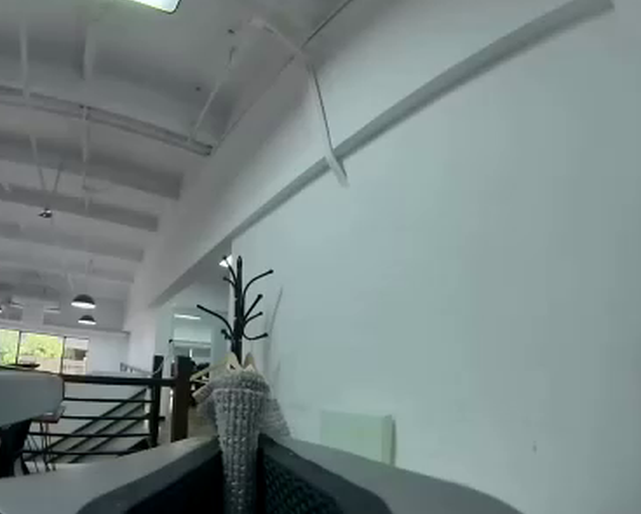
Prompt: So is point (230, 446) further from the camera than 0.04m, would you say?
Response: yes

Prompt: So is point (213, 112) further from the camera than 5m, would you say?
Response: no

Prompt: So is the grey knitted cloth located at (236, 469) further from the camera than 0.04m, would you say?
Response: yes

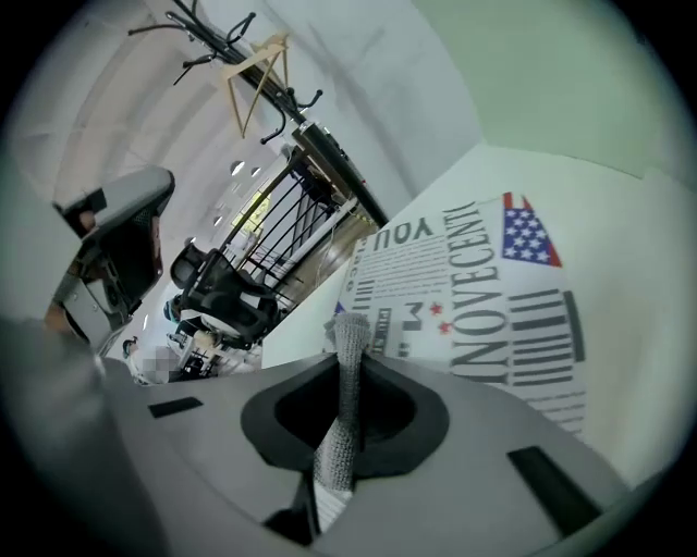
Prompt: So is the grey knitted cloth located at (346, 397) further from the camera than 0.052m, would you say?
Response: yes

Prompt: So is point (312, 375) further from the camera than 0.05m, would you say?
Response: yes

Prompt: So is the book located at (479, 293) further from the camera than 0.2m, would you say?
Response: no

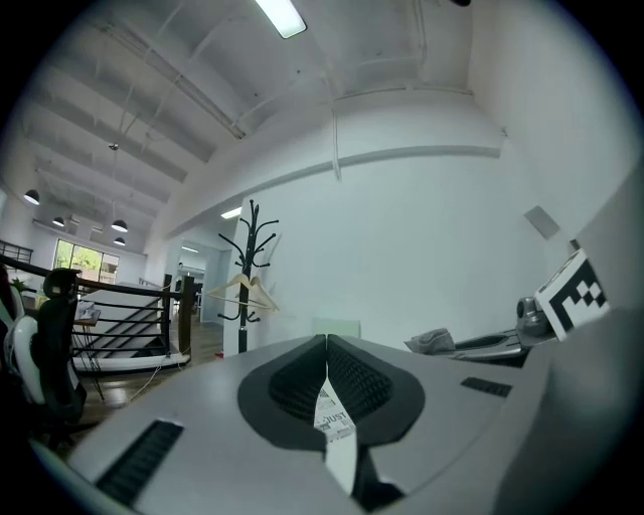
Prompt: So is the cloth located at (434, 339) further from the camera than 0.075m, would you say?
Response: yes

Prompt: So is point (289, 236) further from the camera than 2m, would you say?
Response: no

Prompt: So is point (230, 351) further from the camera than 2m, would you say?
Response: no

